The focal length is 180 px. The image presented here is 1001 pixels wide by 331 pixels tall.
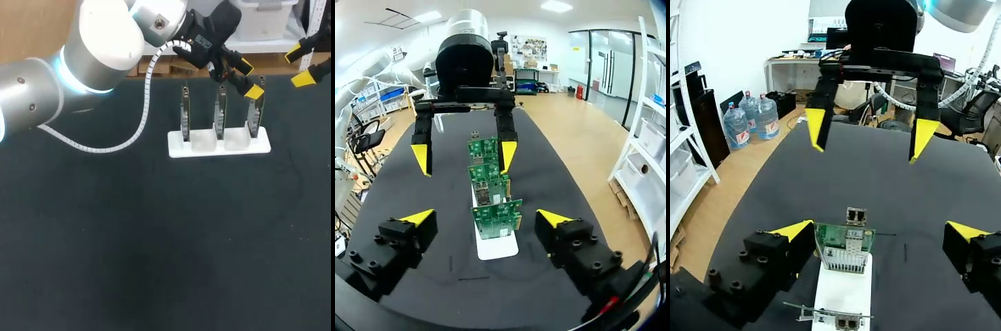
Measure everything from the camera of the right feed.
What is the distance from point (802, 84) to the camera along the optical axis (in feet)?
10.266

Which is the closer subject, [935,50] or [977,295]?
[977,295]

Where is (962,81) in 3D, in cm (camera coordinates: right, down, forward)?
(164.7, -116.3, 175.8)

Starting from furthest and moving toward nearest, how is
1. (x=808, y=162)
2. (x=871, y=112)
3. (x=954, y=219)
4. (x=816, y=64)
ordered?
(x=816, y=64) → (x=871, y=112) → (x=808, y=162) → (x=954, y=219)

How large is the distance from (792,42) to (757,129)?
5.908 ft

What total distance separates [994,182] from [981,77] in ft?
6.391

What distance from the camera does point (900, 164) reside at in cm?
43.3

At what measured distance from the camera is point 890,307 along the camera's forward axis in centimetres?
19.5

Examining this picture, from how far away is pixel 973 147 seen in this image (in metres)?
0.493

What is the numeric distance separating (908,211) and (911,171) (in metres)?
0.125

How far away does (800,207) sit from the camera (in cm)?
34.7

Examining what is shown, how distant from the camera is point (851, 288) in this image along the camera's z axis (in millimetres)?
218

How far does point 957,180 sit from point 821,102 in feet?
1.312

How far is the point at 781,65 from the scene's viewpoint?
261.8cm

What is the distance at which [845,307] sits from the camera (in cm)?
19.7

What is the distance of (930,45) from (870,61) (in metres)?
2.870

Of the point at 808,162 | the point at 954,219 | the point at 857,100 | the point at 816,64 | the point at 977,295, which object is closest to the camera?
the point at 977,295

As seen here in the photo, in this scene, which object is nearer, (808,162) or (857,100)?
(808,162)

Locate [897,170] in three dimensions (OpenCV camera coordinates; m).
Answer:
(0.152, 0.014, 0.419)

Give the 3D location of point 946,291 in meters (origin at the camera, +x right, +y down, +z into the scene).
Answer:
(0.162, 0.211, 0.193)

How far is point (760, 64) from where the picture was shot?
7.063 feet

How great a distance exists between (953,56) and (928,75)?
2.922 m

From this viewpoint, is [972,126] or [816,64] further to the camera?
[816,64]
